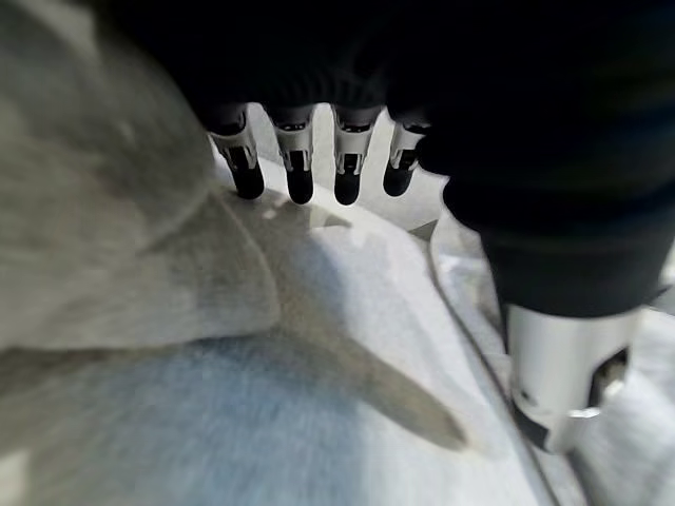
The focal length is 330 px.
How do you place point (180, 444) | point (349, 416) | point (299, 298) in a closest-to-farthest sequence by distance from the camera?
point (180, 444), point (349, 416), point (299, 298)

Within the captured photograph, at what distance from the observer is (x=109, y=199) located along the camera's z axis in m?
0.067

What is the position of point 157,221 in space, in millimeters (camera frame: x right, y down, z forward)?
(-44, -12, 78)

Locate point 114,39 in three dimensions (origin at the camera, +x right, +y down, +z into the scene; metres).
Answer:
(-0.043, -0.043, 0.061)

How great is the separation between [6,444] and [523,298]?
0.093 meters

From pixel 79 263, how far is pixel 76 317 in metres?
0.011

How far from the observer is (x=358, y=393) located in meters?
0.089

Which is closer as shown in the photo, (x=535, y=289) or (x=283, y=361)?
(x=535, y=289)

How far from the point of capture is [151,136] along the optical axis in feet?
0.236

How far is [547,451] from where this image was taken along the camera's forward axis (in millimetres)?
84

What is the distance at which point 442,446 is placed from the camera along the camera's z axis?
0.290 ft

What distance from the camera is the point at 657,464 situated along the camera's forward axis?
0.300 feet

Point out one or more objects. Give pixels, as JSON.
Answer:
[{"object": "cloth", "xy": [264, 401]}]

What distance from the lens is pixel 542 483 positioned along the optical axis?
3.58 inches

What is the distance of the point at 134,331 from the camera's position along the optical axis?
0.069 meters

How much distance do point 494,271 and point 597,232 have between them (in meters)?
0.022

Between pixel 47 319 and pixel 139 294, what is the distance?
16mm

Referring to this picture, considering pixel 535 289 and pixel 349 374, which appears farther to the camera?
pixel 349 374
